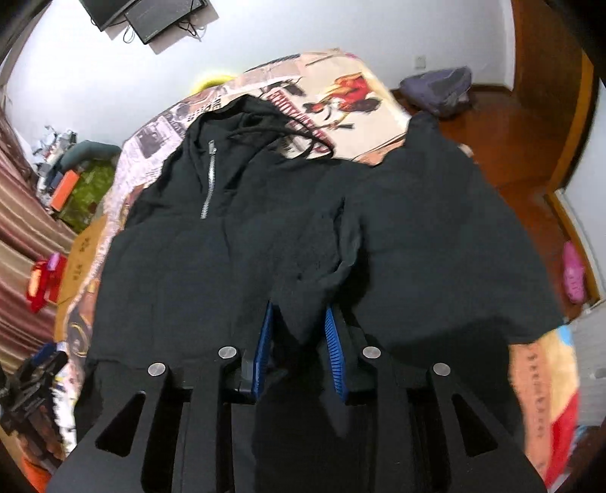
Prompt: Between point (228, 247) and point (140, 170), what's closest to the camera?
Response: point (228, 247)

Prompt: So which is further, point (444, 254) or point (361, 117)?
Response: point (361, 117)

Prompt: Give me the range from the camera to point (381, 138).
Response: around 34.0 centimeters

